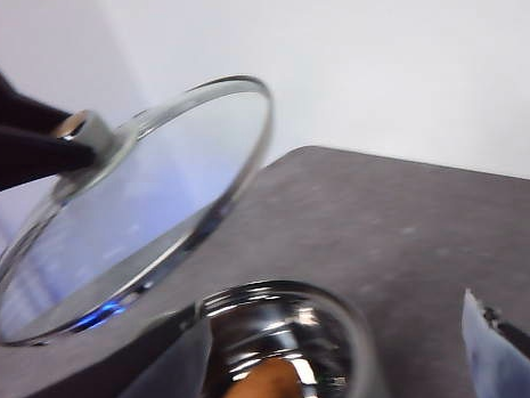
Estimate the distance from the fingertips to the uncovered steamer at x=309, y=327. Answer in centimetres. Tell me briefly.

About 39.5 cm straight-line.

